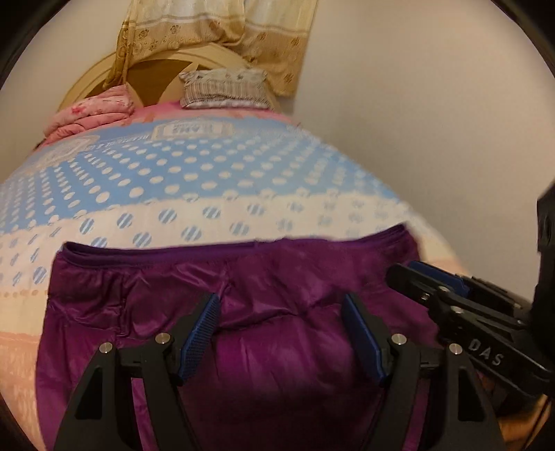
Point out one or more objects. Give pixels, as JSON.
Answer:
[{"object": "purple garment", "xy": [264, 295]}]

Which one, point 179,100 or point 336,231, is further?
point 179,100

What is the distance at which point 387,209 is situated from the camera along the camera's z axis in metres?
0.435

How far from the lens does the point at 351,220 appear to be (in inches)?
14.22

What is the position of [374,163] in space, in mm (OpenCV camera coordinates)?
(751, -587, 1489)

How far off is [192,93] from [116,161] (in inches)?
34.99

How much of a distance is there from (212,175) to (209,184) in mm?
38

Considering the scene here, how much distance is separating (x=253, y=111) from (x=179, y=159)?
0.819m

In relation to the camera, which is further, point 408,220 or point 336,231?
point 408,220

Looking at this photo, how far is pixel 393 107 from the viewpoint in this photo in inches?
45.87

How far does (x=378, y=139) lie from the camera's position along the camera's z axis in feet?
4.560

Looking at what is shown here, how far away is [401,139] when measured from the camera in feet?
3.905

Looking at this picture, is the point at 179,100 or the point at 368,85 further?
the point at 368,85

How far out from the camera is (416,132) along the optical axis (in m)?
1.060

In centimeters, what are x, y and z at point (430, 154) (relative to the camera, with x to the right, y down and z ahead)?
(95.3, -52.5, 101.3)

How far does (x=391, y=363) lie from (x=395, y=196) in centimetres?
57.8

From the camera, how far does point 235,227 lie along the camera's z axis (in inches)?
11.37

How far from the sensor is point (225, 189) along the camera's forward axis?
0.358 metres
